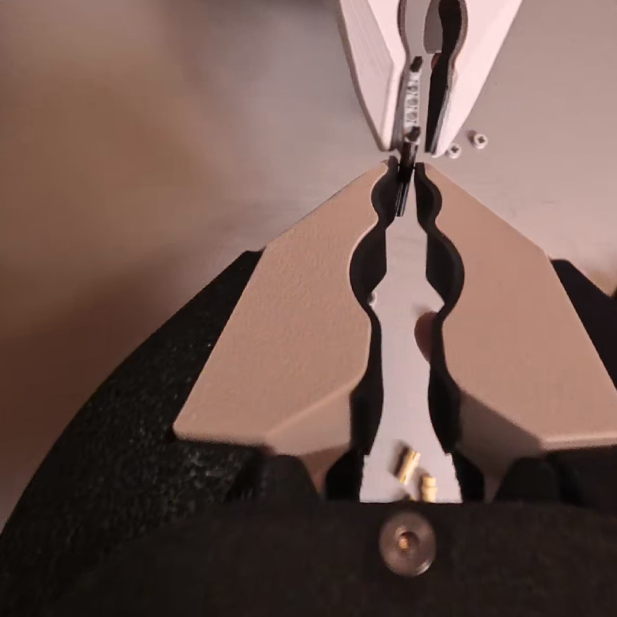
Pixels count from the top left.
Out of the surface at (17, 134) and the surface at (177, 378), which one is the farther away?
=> the surface at (17, 134)
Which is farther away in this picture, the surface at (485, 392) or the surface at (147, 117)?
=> the surface at (147, 117)
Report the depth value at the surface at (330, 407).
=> 73 millimeters
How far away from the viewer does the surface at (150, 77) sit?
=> 223 millimeters
